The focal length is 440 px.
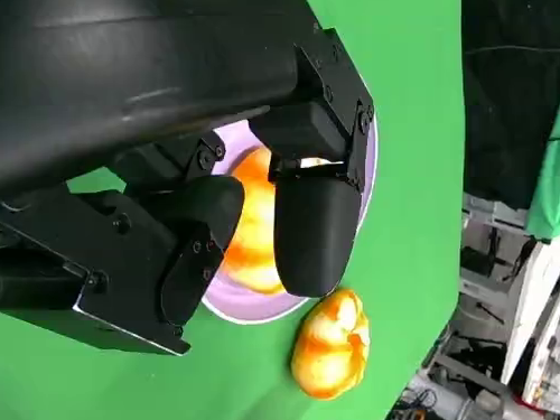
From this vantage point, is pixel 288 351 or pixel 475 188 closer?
pixel 288 351

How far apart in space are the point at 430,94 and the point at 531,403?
9.333 feet

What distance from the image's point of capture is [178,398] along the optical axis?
0.313m

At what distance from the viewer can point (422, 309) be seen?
2.163 ft

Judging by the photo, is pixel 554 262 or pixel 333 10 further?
pixel 554 262

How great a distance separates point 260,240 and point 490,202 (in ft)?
3.042

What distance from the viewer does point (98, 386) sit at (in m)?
0.260

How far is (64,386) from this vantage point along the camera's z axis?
0.800ft

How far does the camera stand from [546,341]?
2.565 m

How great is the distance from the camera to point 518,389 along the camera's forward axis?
2.678 metres

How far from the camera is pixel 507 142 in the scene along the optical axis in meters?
0.901

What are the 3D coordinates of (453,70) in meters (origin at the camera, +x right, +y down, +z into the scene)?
(0.202, -0.164, 0.504)

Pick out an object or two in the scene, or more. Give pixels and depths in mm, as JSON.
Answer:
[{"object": "plate", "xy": [234, 302], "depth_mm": 310}, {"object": "loose bread", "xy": [330, 347], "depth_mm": 398}]

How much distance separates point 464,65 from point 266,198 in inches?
29.48

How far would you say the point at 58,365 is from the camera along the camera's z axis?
238 millimetres

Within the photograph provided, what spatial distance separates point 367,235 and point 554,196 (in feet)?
2.184

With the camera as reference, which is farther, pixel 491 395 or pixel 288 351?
pixel 491 395

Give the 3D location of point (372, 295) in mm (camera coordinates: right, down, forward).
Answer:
(108, 100, 510)
